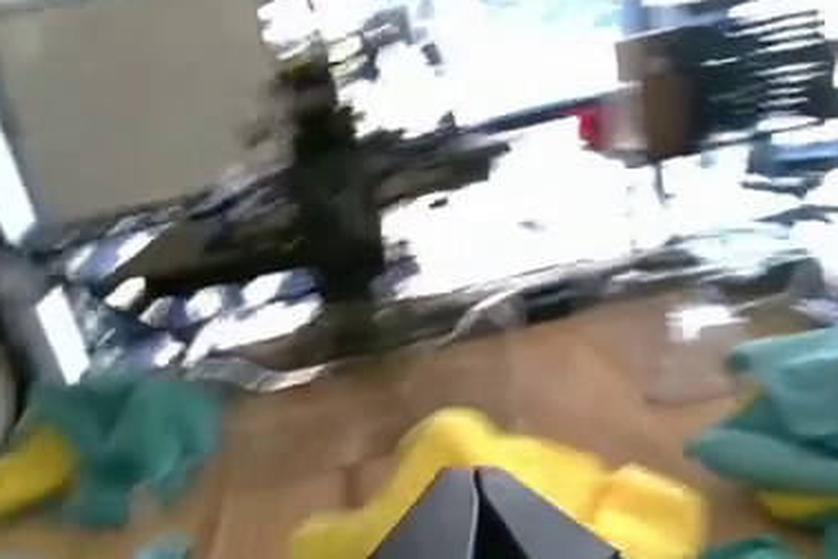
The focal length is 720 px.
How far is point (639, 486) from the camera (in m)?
0.353
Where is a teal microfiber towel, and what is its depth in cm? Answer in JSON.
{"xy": [140, 420], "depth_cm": 54.7}
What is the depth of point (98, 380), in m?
0.586
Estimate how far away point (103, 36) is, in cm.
263.5
